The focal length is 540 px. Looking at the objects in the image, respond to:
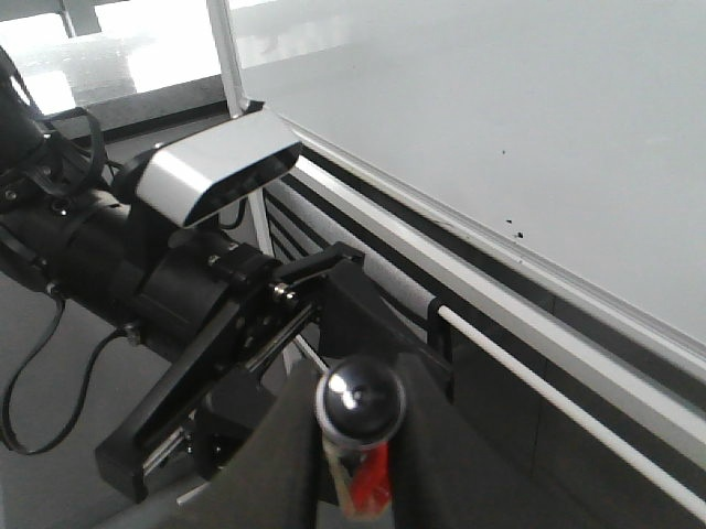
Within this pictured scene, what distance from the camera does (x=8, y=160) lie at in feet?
0.81

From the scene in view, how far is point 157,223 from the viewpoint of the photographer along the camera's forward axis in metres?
0.22

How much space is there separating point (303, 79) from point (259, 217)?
0.28 m

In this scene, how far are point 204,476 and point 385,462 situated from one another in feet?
0.45

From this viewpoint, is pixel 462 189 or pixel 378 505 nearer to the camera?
pixel 378 505

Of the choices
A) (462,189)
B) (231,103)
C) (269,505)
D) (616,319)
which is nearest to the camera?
(269,505)

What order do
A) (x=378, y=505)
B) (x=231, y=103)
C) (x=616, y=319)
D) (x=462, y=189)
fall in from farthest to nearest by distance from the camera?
(x=231, y=103)
(x=462, y=189)
(x=616, y=319)
(x=378, y=505)

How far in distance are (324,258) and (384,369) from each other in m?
0.17

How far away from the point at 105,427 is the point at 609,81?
984 millimetres

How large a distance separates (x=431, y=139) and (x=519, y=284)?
0.12 meters

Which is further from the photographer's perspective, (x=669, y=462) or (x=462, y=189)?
(x=462, y=189)

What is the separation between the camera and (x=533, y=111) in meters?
0.31

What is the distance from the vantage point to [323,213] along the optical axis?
2.057 ft

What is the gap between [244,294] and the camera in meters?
0.23

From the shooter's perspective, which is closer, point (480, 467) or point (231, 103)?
point (480, 467)

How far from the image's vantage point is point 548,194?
1.051ft

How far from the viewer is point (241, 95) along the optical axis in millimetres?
724

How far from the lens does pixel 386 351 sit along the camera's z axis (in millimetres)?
241

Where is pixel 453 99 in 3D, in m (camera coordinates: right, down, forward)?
(0.065, -0.104, 0.365)

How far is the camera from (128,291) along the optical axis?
22.8 centimetres

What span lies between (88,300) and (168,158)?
97 millimetres

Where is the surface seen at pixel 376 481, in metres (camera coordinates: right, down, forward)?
(0.004, 0.044, 0.105)

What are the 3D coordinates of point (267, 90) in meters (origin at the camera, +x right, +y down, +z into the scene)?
(-0.109, -0.195, 0.651)
